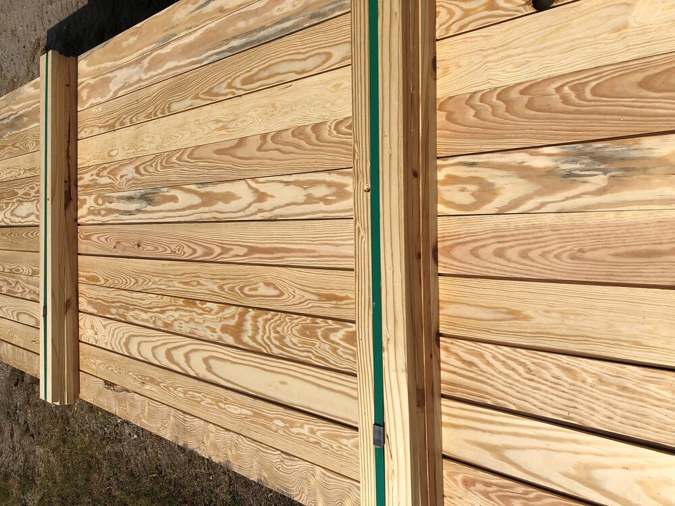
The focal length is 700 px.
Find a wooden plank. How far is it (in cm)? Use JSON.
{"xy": [59, 229], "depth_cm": 223.7}
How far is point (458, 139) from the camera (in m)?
1.445
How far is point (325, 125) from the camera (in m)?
1.627
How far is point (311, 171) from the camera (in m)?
1.650
